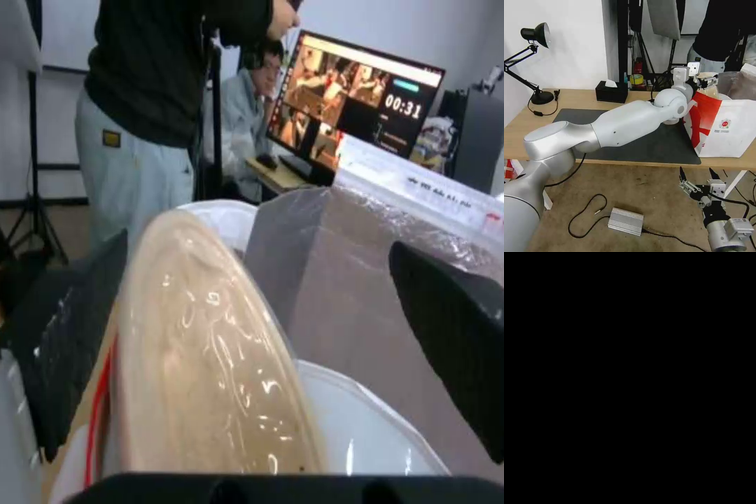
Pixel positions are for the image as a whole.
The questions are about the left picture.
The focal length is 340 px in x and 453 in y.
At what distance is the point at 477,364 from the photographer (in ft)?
0.294

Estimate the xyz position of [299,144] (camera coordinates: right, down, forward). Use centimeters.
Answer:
(20.1, -34.4, 147.5)

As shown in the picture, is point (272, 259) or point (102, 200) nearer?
point (272, 259)

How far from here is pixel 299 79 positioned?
147.6 centimetres

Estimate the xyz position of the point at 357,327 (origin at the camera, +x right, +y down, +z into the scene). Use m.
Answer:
(0.103, 0.056, 0.339)

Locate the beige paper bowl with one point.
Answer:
[204, 349]

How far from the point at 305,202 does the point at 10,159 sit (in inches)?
103.09

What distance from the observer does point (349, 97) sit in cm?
131.4

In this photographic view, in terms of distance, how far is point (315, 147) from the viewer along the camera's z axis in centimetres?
141.4

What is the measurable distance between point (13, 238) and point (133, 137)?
154.6 cm

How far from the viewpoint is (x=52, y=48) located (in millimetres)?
1987

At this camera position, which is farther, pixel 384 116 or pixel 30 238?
pixel 30 238

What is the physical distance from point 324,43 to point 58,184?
1.975 m

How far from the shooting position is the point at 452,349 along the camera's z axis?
0.324 ft

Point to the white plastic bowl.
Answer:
(372, 433)

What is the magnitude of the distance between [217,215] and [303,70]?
135.1 centimetres

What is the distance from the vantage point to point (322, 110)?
4.564 feet

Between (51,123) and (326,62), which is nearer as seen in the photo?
(326,62)

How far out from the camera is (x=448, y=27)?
12.992ft
